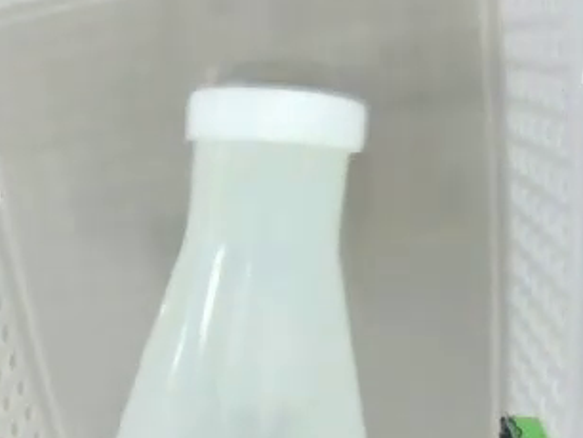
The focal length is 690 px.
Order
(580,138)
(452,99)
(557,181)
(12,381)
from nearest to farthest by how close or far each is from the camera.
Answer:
(580,138) < (557,181) < (452,99) < (12,381)

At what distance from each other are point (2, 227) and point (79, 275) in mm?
36

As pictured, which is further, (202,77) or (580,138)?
(202,77)

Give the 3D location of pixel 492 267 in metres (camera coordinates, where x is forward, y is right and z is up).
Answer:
(0.242, 0.072, -0.017)

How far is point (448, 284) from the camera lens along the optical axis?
0.245m

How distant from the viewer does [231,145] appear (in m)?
0.187

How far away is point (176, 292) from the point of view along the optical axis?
0.629ft

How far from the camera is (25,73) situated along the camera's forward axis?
0.778ft

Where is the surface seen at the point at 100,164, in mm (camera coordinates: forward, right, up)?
(244, -69, 20)

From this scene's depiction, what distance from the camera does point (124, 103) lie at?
238 millimetres

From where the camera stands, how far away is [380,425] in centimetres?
26.1

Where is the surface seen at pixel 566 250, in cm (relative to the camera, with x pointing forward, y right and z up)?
(17.3, 7.3, -0.7)

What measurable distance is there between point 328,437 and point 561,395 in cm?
6.8

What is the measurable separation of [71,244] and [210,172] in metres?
0.090

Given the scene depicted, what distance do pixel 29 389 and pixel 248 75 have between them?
0.152 metres

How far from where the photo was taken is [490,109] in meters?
0.226

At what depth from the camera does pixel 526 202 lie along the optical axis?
210 mm

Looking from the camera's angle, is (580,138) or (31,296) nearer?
(580,138)

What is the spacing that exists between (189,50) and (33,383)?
147 mm

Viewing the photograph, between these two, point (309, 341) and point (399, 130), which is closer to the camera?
point (309, 341)

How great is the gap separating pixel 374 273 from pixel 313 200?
6.3cm

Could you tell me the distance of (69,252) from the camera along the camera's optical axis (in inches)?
9.97

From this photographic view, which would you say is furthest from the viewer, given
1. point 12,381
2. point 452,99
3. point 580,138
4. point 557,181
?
point 12,381
